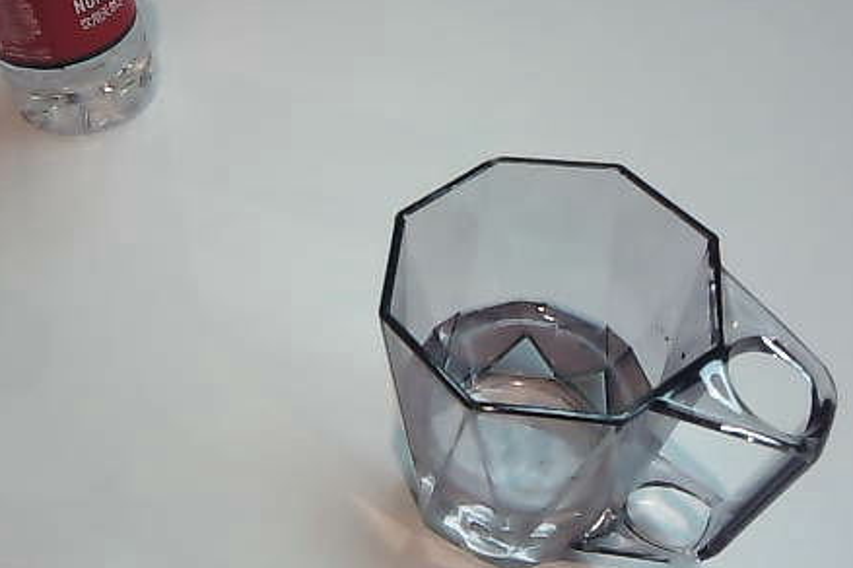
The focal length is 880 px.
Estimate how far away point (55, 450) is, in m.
0.30
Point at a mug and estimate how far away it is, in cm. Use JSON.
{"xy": [580, 356], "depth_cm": 27.5}
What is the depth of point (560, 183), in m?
0.23
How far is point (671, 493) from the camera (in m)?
0.27
